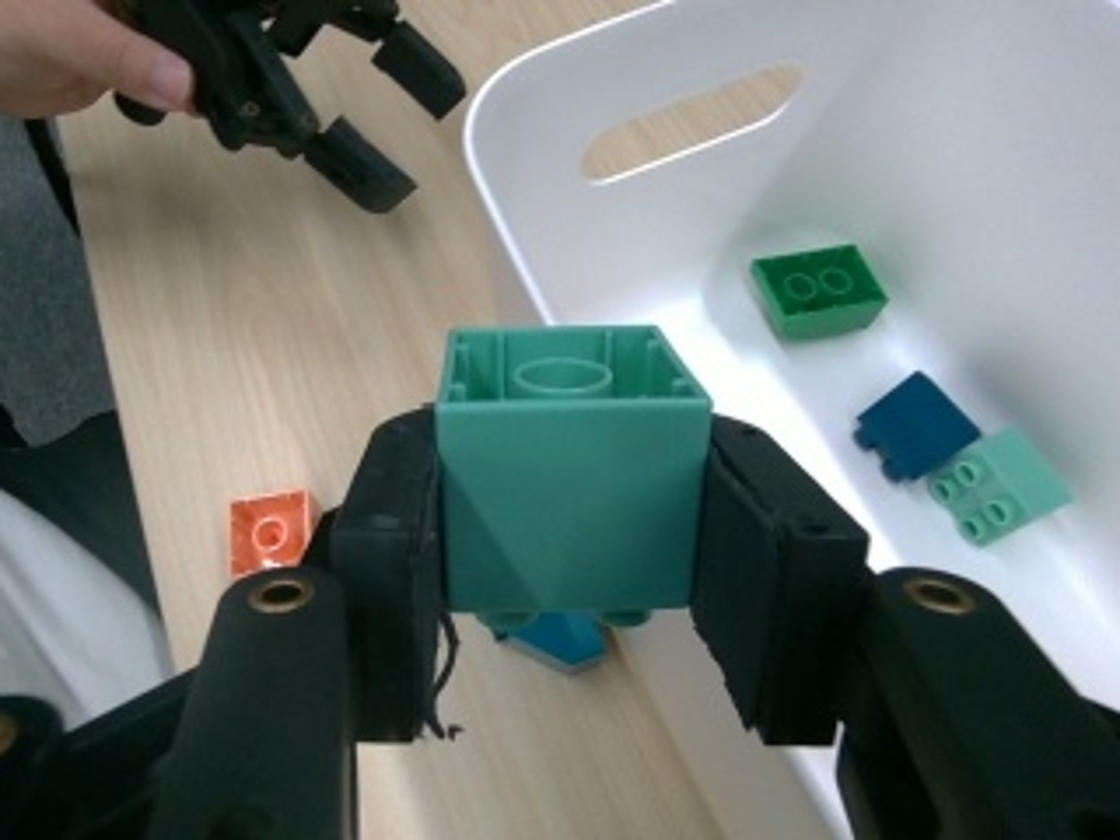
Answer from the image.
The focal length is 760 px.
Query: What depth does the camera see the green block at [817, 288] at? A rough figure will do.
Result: 32cm
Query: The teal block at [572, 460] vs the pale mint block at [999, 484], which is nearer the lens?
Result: The teal block
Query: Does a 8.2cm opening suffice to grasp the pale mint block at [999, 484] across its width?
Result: Yes
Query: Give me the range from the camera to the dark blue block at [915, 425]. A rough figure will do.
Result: 28cm
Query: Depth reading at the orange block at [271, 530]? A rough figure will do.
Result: 29cm
